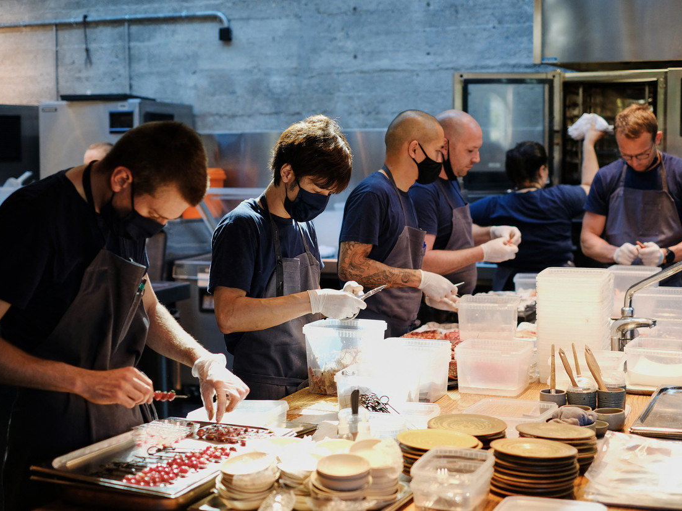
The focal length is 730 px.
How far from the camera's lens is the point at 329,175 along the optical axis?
2396mm

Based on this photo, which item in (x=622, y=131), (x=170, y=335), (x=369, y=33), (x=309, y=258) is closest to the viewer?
(x=170, y=335)

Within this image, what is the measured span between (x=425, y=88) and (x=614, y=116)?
5.50 ft

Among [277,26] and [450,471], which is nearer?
[450,471]

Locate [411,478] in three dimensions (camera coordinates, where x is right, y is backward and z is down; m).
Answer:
(0.15, -1.58, 0.48)

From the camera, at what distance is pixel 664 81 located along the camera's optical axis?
4.87 meters

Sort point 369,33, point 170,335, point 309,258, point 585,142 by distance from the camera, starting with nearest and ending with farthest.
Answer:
point 170,335 < point 309,258 < point 585,142 < point 369,33

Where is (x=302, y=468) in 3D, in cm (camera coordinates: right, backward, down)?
(-8, -148, 43)

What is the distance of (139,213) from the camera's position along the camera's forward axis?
177 cm

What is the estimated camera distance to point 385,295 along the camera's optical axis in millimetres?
3192

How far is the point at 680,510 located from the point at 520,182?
12.4 ft

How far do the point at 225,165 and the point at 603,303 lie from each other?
4.48 metres

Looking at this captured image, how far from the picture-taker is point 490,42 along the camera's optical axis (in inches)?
239

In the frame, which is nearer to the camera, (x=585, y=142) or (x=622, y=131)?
(x=622, y=131)

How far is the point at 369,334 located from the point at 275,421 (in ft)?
1.75

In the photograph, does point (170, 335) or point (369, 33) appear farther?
point (369, 33)

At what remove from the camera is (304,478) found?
4.80 feet

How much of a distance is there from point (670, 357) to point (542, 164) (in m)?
2.70

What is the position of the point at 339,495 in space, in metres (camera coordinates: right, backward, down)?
(0.00, -1.36, 0.45)

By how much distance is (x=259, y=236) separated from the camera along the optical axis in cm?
239

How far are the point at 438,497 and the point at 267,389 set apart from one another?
1.12 meters

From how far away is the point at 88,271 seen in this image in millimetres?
1746

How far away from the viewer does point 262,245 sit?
7.90ft
